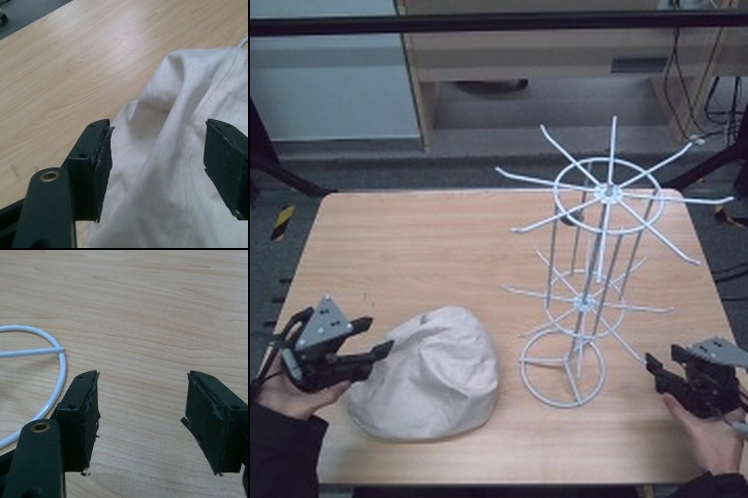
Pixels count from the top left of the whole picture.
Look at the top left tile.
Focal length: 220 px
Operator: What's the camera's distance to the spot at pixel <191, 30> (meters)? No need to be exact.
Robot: 0.36 m
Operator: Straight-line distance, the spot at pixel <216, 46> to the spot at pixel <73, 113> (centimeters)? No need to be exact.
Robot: 23 cm
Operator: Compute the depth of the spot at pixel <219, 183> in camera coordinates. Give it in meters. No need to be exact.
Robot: 0.09 m
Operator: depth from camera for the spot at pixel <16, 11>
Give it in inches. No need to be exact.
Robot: 66 in
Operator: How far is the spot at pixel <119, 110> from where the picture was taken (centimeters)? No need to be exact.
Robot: 29 cm
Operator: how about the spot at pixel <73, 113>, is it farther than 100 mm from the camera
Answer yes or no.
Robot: yes
